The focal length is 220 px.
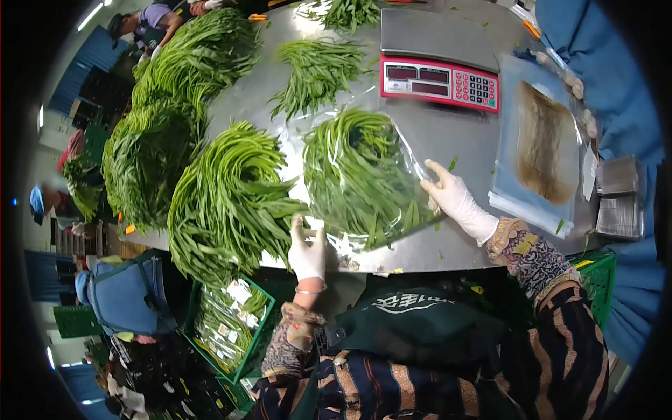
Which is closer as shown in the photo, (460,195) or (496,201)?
(460,195)

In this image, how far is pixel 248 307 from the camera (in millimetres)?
729

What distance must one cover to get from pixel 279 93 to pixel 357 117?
0.297 m

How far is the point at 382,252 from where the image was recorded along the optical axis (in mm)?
431

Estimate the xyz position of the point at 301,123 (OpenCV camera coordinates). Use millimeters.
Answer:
(-106, -230, 508)

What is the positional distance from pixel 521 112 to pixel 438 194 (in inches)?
14.19

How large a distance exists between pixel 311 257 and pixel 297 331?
142mm

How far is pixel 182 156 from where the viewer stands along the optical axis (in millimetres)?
559

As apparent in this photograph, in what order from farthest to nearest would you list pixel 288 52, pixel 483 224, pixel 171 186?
pixel 171 186, pixel 288 52, pixel 483 224

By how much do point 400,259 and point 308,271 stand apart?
0.188 meters

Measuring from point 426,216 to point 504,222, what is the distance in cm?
15.0

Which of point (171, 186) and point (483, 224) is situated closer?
point (483, 224)

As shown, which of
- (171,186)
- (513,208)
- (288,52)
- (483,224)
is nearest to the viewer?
(483,224)

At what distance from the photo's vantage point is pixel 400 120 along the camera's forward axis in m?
0.457

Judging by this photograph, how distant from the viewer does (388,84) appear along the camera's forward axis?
417 mm

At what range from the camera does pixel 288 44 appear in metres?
0.498

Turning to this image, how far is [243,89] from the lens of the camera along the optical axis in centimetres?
60.7

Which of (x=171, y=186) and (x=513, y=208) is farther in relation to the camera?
(x=171, y=186)

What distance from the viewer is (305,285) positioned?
1.252 ft

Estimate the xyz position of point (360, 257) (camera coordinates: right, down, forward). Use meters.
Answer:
(0.037, 0.093, 0.438)

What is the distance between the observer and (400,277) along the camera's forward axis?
0.726 meters

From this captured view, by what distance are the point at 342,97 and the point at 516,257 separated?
520mm

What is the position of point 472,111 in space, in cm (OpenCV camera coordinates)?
(32.2, -25.4, 41.8)
